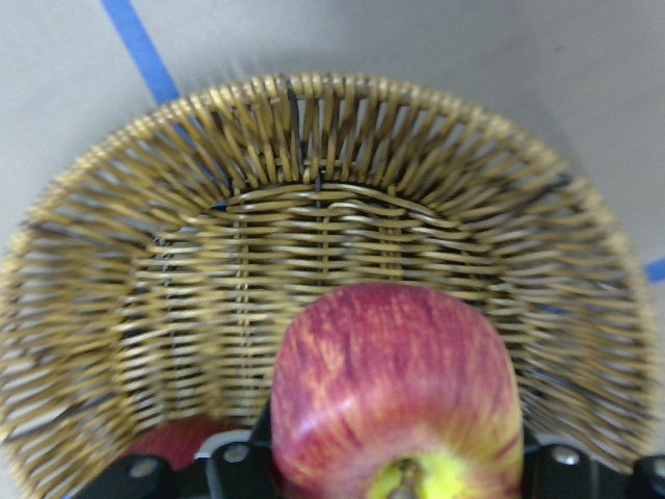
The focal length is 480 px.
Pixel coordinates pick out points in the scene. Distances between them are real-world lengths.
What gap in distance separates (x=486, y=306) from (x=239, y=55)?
0.15 metres

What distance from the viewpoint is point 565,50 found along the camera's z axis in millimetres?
201

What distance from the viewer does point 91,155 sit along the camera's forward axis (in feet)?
0.57

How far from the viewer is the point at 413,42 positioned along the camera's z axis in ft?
0.66

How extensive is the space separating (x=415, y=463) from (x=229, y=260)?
0.14m

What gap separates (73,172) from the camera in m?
0.18

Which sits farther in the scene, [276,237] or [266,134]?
[276,237]

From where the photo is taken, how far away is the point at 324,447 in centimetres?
9.3

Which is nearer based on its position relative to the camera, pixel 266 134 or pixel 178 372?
pixel 266 134

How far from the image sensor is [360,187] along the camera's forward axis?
209 millimetres

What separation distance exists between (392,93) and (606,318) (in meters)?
0.12

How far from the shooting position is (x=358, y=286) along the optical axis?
0.395 feet

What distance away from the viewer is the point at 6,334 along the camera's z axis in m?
0.19

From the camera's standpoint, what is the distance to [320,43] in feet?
0.66

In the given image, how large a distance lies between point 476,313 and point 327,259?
4.34 inches

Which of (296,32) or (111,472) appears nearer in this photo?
(111,472)

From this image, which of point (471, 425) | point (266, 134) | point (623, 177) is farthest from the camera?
point (623, 177)

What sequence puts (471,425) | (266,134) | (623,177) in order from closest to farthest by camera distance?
(471,425) < (266,134) < (623,177)

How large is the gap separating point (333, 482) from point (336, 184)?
0.448ft

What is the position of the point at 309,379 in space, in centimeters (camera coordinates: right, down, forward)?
(-0.6, 2.7, 9.9)

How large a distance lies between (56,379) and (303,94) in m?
0.16

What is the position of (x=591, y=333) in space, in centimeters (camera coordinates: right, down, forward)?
(10.3, 3.5, 19.5)

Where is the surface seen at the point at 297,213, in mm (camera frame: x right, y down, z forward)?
(-18, -15, 213)
